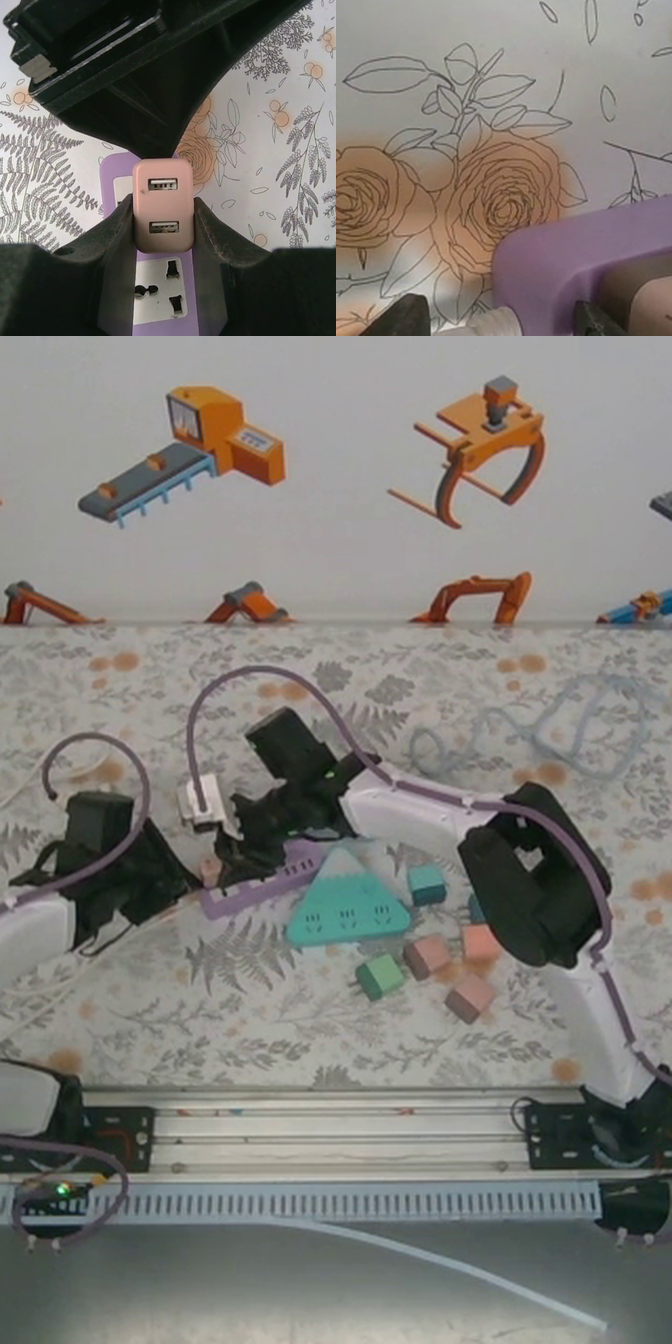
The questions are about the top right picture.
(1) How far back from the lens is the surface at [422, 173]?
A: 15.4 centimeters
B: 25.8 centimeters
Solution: A
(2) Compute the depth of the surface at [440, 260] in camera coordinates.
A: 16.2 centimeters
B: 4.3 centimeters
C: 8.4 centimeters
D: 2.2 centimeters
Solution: A
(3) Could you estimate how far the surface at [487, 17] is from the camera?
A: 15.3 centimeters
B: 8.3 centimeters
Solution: A
